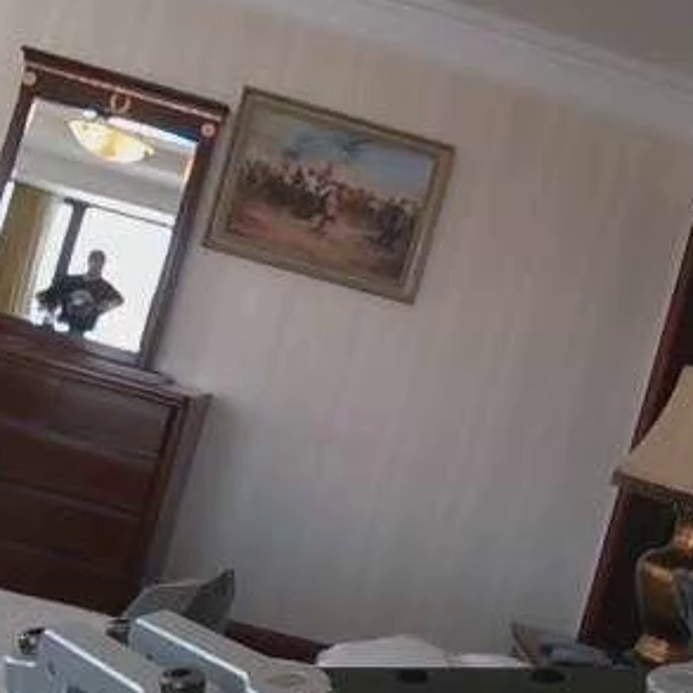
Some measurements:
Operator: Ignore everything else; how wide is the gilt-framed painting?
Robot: around 0.79 m
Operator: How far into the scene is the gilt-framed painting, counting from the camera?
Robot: around 3.44 m
